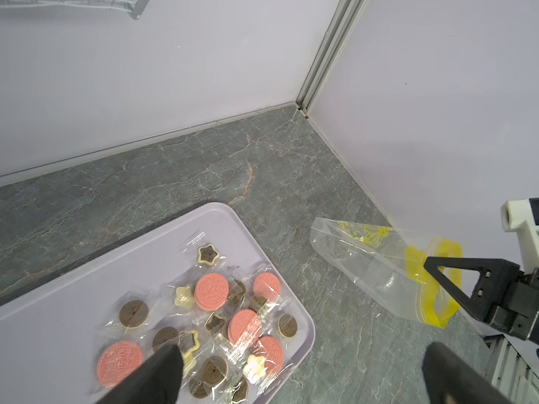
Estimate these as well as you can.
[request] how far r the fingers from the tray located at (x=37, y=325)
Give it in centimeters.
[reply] The fingertips are 34.3 centimeters from the tray located at (x=37, y=325).
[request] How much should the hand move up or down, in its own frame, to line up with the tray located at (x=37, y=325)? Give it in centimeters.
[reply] In the gripper's own frame, the vertical correction needed to align with the tray located at (x=37, y=325) is 13.4 centimeters down.
